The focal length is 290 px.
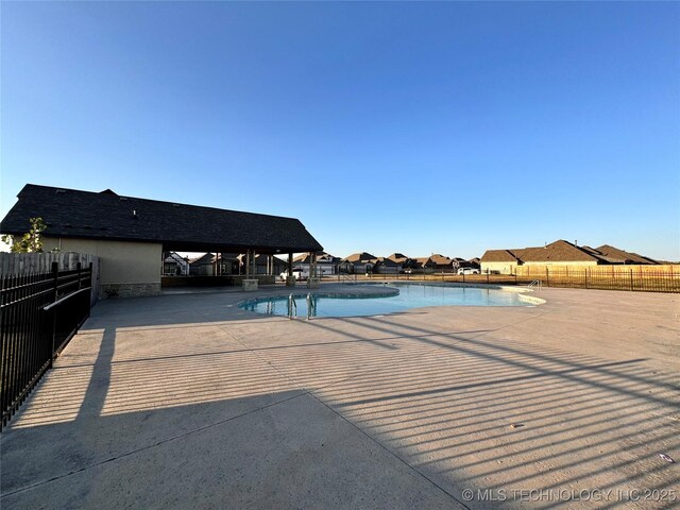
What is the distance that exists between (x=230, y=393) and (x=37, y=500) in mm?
1895

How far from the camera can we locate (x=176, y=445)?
105 inches

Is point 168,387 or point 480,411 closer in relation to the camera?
point 480,411

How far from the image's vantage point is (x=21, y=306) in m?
3.60

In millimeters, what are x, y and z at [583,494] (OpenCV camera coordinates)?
(1797, 1766, 2139)

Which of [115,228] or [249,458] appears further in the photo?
[115,228]

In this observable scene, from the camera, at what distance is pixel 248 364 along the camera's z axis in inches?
192

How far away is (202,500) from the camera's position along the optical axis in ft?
6.66

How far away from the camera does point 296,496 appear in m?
2.07

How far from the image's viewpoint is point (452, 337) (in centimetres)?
691

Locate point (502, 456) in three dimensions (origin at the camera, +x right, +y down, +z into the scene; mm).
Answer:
(1421, 1766, 2545)

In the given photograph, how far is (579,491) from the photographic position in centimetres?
217

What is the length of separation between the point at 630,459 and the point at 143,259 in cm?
1811

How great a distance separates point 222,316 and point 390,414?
767cm

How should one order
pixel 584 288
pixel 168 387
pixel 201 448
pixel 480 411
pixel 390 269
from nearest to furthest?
pixel 201 448
pixel 480 411
pixel 168 387
pixel 584 288
pixel 390 269

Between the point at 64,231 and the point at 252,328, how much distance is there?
39.5 feet

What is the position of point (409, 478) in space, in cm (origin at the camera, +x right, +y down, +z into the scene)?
(54, 174, 226)

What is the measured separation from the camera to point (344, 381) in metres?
4.20

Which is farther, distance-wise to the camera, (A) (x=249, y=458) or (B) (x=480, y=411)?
(B) (x=480, y=411)

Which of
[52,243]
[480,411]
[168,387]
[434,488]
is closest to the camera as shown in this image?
[434,488]

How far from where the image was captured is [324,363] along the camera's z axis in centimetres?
496

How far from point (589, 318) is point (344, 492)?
36.5ft

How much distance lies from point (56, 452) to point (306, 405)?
2295mm
